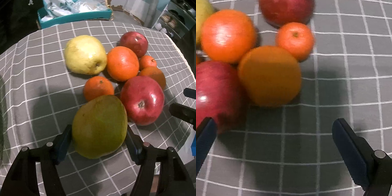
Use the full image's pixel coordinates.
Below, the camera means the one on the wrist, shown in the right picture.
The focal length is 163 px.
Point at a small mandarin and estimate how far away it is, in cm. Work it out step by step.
Location: (295, 39)
Endpoints: (280, 27), (311, 50)
Size in the image = √((311 − 280)² + (50 − 27)²) = 39 px
Actual size ≈ 4.3 cm
Depth = focal length × actual size ÷ size in the image = 163 × 4.3 ÷ 39 = 18.0 cm
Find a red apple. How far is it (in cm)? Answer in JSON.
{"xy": [210, 93], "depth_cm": 12.5}
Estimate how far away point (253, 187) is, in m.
0.137
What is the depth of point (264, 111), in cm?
18.0
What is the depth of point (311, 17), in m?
0.195
